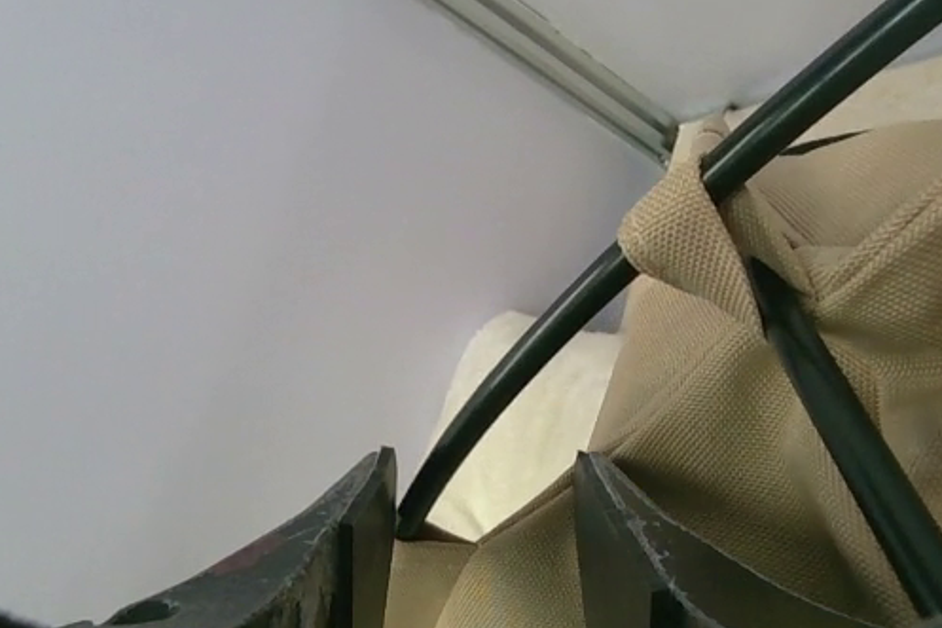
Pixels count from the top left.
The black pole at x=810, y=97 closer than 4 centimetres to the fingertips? No
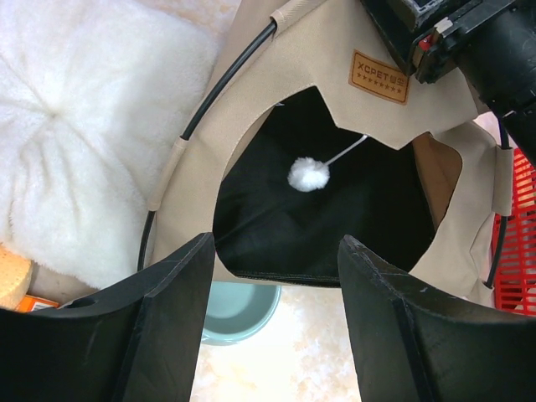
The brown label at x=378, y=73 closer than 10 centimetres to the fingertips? No
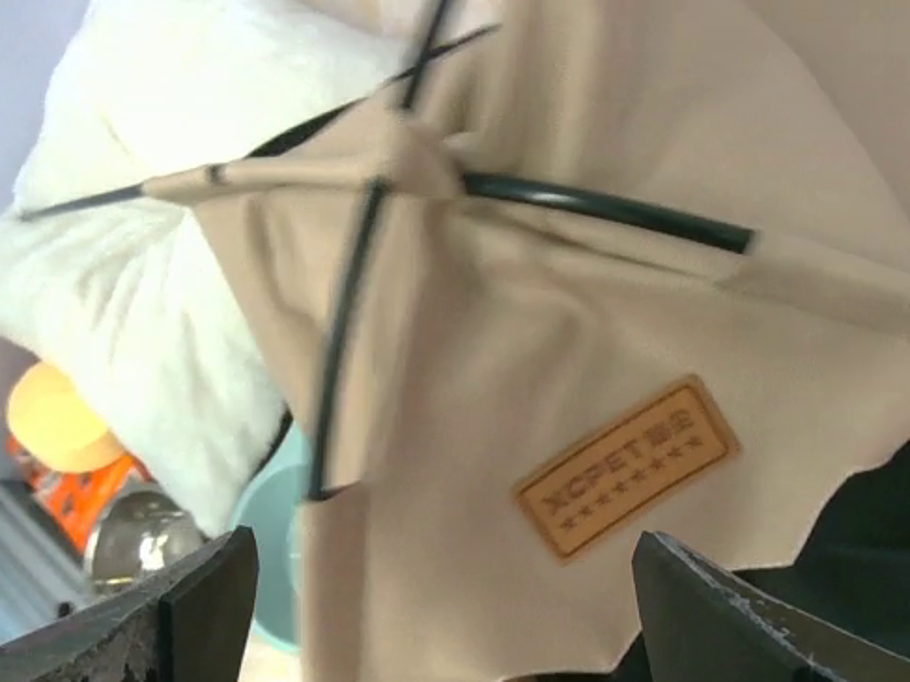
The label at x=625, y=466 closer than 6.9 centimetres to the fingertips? No
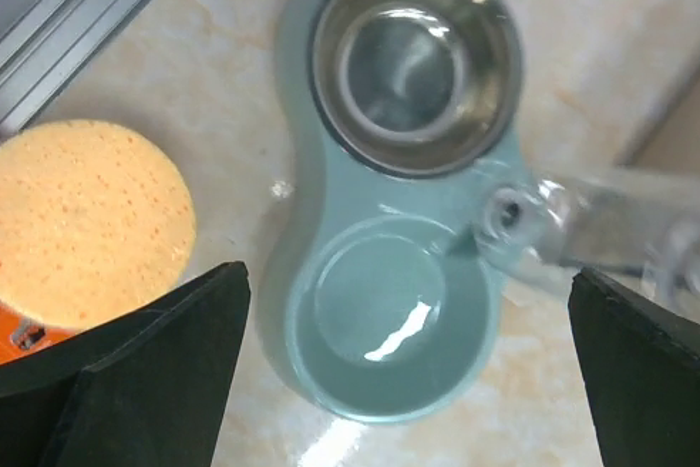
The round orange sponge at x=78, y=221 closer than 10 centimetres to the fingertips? No
